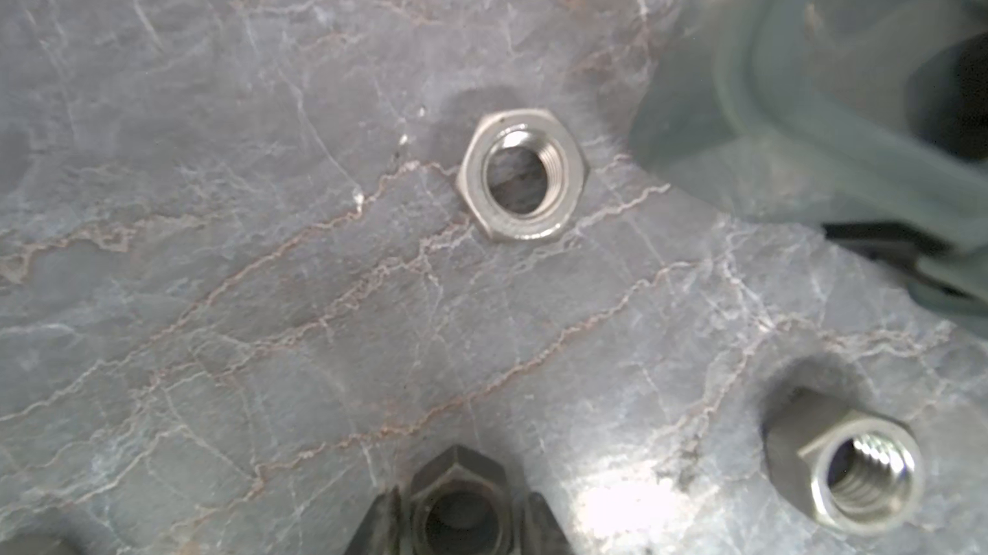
How wide is the thin silver nut located at [529, 129] where the fingers would close on it?
Answer:
roughly 2.5 cm
Length of the straight line joining the thin silver nut located at [529, 129] and the shiny silver nut located at [849, 469]?
Answer:
roughly 10.1 cm
Depth of the dark hexagonal metal nut located at [460, 507] from the viewer?
Answer:
roughly 9.6 cm
